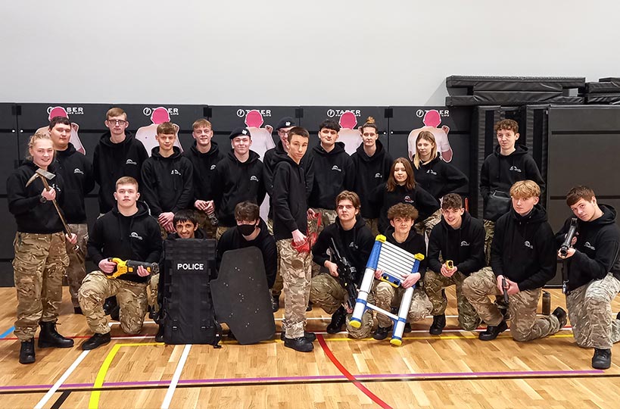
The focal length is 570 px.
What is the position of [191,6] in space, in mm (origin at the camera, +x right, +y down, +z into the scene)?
(-1467, -2443, 7086)

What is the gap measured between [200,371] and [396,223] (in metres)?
1.96

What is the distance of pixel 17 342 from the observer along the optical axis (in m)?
4.70

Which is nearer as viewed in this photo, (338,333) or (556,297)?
(338,333)

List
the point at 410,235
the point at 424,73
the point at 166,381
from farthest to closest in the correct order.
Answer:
the point at 424,73
the point at 410,235
the point at 166,381

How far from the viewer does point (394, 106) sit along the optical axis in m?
6.95

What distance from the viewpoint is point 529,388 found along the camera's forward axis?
12.4ft

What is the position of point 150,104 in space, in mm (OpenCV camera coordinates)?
(-1853, -1155, 6660)

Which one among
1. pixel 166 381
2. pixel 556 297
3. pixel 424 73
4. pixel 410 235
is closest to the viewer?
pixel 166 381

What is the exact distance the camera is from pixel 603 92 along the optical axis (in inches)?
277

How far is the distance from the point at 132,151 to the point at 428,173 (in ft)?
9.51

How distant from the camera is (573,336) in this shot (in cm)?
478

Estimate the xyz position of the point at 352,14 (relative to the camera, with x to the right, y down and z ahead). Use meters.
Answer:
(0.54, -2.40, 7.26)

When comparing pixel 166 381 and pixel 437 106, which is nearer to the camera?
pixel 166 381

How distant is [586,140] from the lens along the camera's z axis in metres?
6.60

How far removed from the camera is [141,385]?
12.6ft

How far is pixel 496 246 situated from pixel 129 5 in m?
5.19

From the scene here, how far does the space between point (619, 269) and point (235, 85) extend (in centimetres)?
477

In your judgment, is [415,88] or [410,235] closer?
[410,235]

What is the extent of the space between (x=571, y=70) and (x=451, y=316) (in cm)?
411

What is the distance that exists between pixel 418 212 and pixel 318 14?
10.8ft

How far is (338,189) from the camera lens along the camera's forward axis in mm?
5512

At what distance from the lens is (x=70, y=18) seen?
22.9ft
